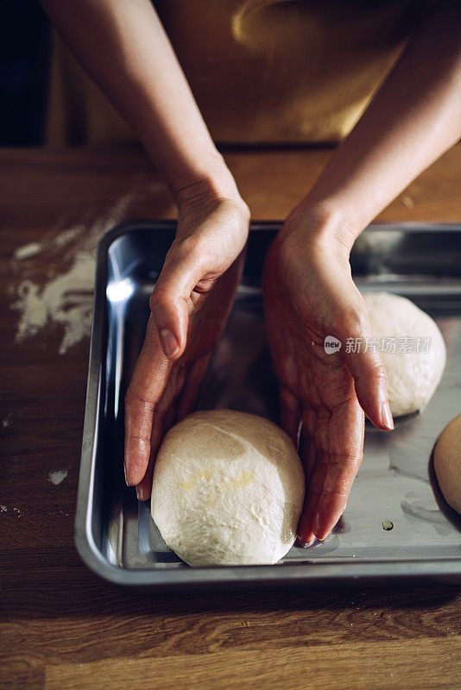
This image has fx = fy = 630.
### Distance of the ball of dough at (228, 489) from the lens?
(A) 193.8 cm
(B) 62.5 cm
(C) 110.0 cm
(D) 35.5 cm
D

### How wide does the hand have to open to take the ball of dough at (228, 489)?
(A) 9.0 cm
(B) 33.2 cm
(C) 17.3 cm
(D) 4.7 cm
A

